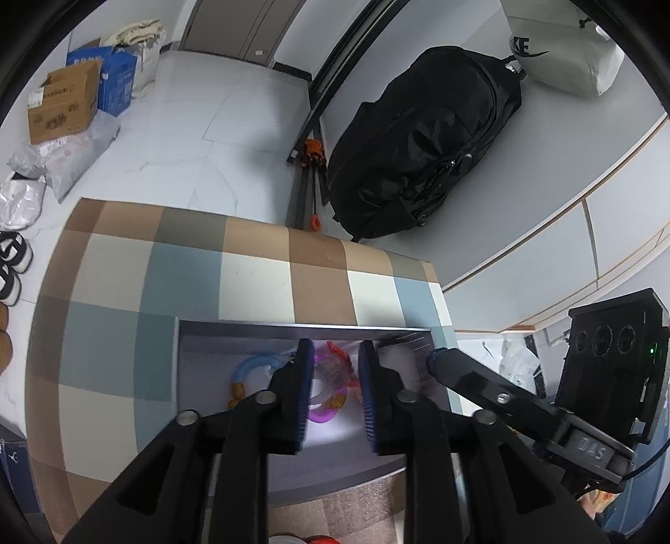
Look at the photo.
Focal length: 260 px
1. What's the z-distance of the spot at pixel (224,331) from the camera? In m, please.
0.131
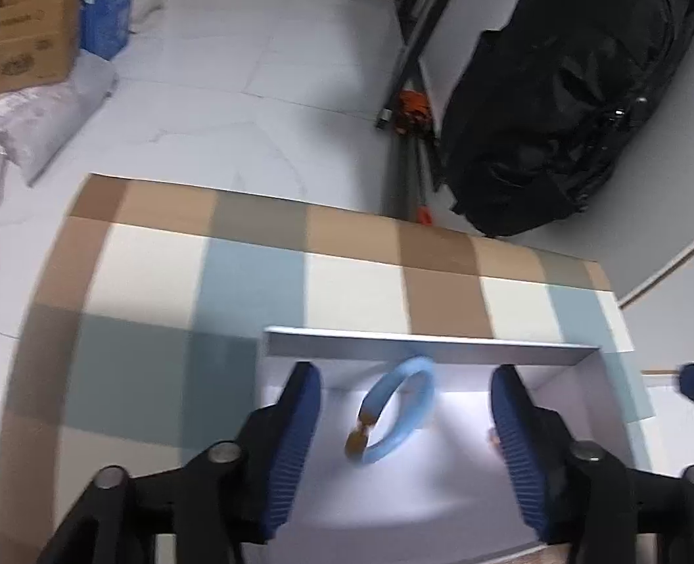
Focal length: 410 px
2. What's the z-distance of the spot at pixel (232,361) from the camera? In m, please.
0.200
